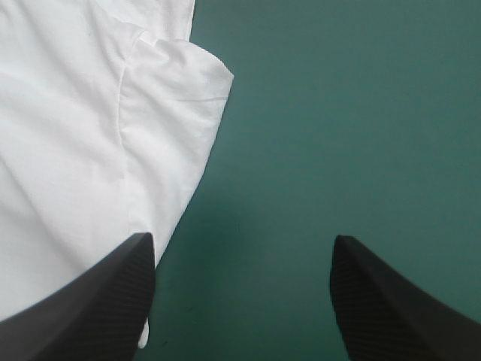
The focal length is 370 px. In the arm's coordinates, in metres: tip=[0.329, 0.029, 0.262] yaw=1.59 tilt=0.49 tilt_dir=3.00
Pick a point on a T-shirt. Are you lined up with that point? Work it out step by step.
T-shirt: at (83, 144)
Where the gripper would land: (221, 230)
Gap right in the picture ≈ -0.104 m
Gap up in the picture ≈ 0.063 m
Picture right, in the arm's axes = (cos(yaw), sin(yaw)) = (cos(1.59), sin(1.59)) = (-0.019, 1.000)
Picture up, in the arm's axes = (-sin(yaw), cos(yaw)) = (-1.000, -0.019)
Move = gap right · picture right + gap up · picture up = -0.104 · (-0.019, 1.000) + 0.063 · (-1.000, -0.019) = (-0.061, -0.105) m
Goal = tip + move = (0.329, 0.029) + (-0.061, -0.105) = (0.268, -0.076) m
Length of the move = √((-0.061)² + (-0.105)²) = 0.121 m
Lined up (within 0.02 m)? 0.121 ≥ 0.02, so no
